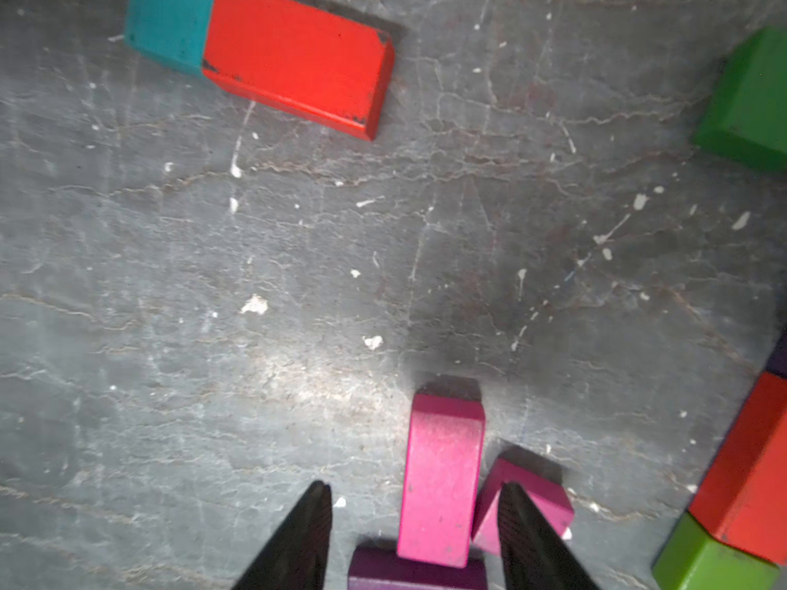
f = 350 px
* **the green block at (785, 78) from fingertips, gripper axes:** Right 0.110 m, up 0.097 m, forward 0.060 m.
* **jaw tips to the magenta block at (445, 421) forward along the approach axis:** 0.036 m.
